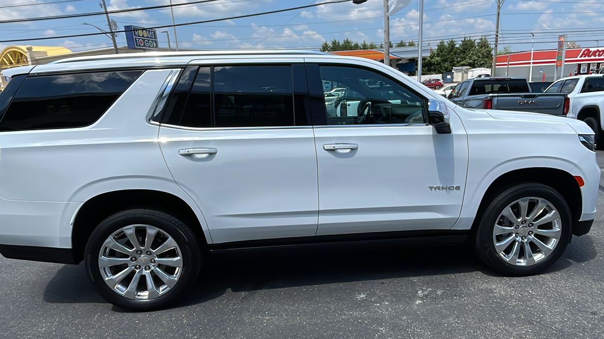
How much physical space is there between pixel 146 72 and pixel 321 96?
1.32 metres

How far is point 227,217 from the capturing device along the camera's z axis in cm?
324

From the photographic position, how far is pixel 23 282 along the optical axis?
3989 millimetres

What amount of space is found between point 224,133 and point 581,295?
300 cm

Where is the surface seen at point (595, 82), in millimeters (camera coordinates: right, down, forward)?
(7845, -2314, 11068)

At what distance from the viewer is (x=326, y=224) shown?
3.32m

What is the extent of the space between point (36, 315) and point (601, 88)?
13069 mm

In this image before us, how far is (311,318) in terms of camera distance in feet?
10.2

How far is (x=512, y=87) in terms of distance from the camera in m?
13.1

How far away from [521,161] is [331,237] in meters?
1.66

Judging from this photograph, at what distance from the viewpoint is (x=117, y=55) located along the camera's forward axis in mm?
3397

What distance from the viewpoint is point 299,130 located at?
3.24 metres

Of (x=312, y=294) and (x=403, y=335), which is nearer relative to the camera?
(x=403, y=335)

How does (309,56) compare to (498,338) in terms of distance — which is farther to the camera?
(309,56)

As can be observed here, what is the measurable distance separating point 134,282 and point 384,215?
1.98m

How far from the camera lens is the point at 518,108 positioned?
9.17 meters

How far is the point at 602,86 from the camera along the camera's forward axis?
36.4ft

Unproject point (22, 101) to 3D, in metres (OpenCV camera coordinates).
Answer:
(-2.00, -0.49, 3.16)

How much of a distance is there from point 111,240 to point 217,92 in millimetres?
1346

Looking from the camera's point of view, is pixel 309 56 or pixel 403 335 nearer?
pixel 403 335

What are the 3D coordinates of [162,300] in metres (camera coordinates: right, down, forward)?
(-1.06, 1.00, 3.29)
